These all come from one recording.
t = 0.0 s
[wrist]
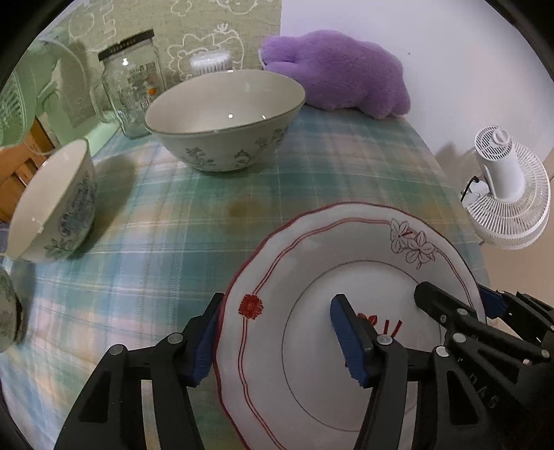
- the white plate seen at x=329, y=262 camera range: 12.6 cm
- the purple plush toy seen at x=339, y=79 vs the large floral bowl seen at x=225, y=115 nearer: the large floral bowl
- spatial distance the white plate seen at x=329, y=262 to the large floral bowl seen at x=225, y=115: 16.3 cm
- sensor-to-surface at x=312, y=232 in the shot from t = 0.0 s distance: 12.0 cm
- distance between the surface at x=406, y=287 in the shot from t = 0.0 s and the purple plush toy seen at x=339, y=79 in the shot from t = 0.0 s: 24.4 cm
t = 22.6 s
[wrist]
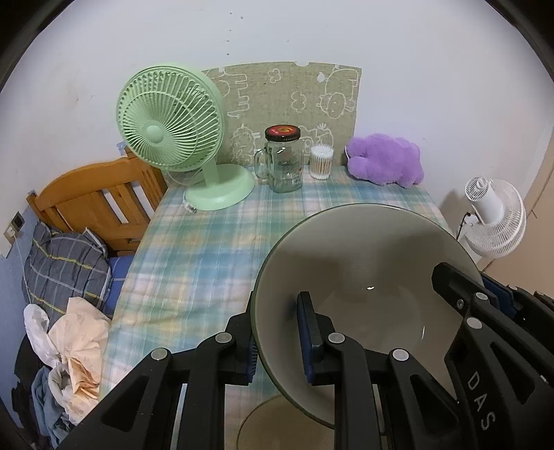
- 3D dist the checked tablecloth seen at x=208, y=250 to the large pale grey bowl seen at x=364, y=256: 30.1 cm
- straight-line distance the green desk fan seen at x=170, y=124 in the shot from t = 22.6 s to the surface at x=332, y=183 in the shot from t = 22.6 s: 37.2 cm
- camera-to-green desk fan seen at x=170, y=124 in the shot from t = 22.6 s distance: 25.1 cm
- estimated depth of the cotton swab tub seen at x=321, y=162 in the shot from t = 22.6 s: 46.1 cm
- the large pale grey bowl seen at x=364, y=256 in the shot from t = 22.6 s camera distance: 13.9 cm
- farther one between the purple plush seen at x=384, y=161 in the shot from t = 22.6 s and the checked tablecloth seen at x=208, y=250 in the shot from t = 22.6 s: the purple plush
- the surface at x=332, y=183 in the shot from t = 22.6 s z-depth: 48.3 cm
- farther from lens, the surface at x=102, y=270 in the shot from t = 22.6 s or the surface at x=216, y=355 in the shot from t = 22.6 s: the surface at x=102, y=270 in the shot from t = 22.6 s
